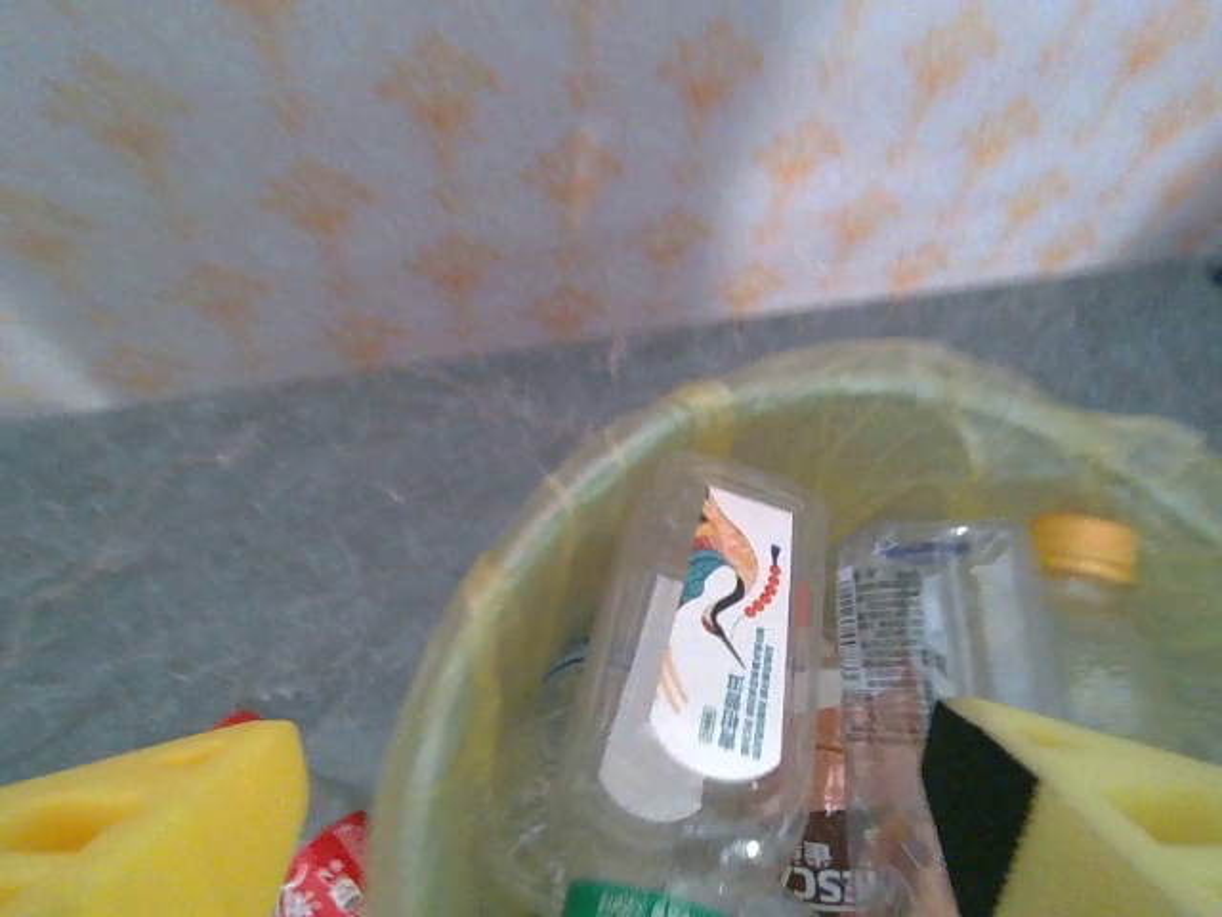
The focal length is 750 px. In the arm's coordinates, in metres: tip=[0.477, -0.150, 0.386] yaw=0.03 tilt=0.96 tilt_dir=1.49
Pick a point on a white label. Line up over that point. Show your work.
White label: at (711, 648)
Going straight down, the gripper lands at: (558, 797)
Offset right in the image ≈ 0.036 m
Offset up in the image ≈ 0.033 m
Image right, in the arm's axes = (cos(yaw), sin(yaw)) = (cos(0.03), sin(0.03)) = (1.000, 0.030)
Image up, in the arm's axes = (-sin(yaw), cos(yaw)) = (-0.030, 1.000)
Move = offset right × image right + offset up × image up = 0.036 × (1.000, 0.030) + 0.033 × (-0.030, 1.000) = (0.035, 0.034) m
Target = tip + move = (0.477, -0.150) + (0.035, 0.034) = (0.512, -0.116) m
Distance to move = √(0.035² + 0.034²) = 0.049 m
Lined up already (within 0.02 m)? 0.049 ≥ 0.02, so no
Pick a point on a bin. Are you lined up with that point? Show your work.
Bin: at (455, 660)
Going straight down, the gripper lands at: (558, 797)
Offset right in the image ≈ -0.026 m
Offset up in the image ≈ 0.031 m
Image right, in the arm's axes = (cos(yaw), sin(yaw)) = (cos(0.03), sin(0.03)) = (1.000, 0.030)
Image up, in the arm's axes = (-sin(yaw), cos(yaw)) = (-0.030, 1.000)
Move = offset right × image right + offset up × image up = -0.026 × (1.000, 0.030) + 0.031 × (-0.030, 1.000) = (-0.027, 0.030) m
Target = tip + move = (0.477, -0.150) + (-0.027, 0.030) = (0.450, -0.120) m
Distance to move = √((-0.027)² + 0.030²) = 0.040 m
Lined up (within 0.02 m)? 0.040 ≥ 0.02, so no
